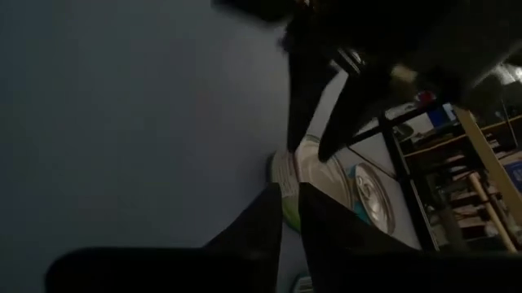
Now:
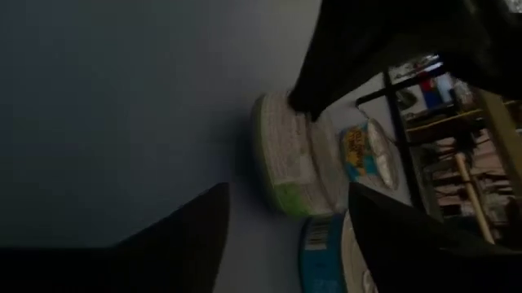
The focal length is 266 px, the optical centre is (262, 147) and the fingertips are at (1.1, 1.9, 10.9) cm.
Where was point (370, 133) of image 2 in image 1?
[358, 178]
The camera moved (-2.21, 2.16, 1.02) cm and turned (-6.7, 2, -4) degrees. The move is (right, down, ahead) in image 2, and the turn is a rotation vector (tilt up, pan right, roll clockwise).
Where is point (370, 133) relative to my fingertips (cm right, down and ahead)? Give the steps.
Match in image 1: (358, 178)
Lens distortion: small
Without the rotation = (358, 178) rotated by (6.7, -2, 4) degrees = (346, 153)
Parallax in x = 346 - 370 = -24 px
Pixels from centre = 346 - 262 = 84 px
Depth = (focal length * move right - pixels from centre * move ahead) / parallax = (266 * (-2.21) - 84 * 1.02) / (-24) = (-587.86 - 85.68) / (-24) = -673.54 / (-24) = 28.1 cm
Right of the camera = (x - centre x) * depth / focal length = (370 - 262) * 28.1 / 266 = 11.4 cm
Down from the camera = (y - centre y) * depth / focal length = (133 - 147) * 28.1 / 266 = -1.5 cm
Offset = (right, down, depth) - fingertips = (11.4, -1.5, 28.1) - (1.1, 1.9, 10.9) = (10.3, -3.4, 17.2) cm
If I closed now, would that point be between the fingertips? no
